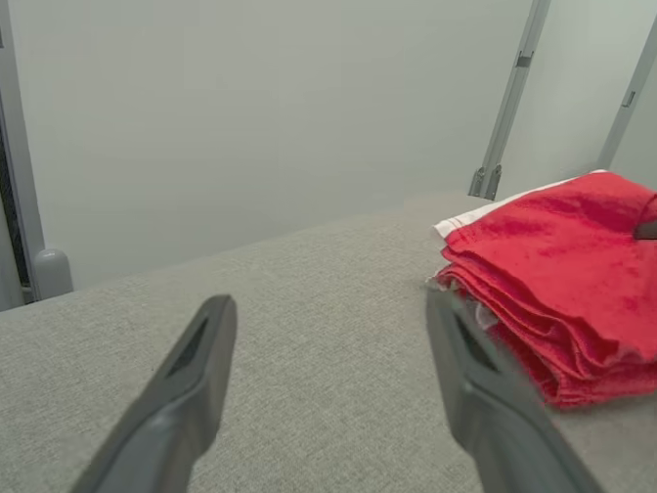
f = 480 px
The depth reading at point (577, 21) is 43 in.
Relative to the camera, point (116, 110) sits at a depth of 23 in.
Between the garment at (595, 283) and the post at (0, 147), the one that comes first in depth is the garment.
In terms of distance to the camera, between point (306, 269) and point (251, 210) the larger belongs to point (251, 210).
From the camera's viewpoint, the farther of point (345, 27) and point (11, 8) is point (345, 27).
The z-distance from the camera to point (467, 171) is 45 in.
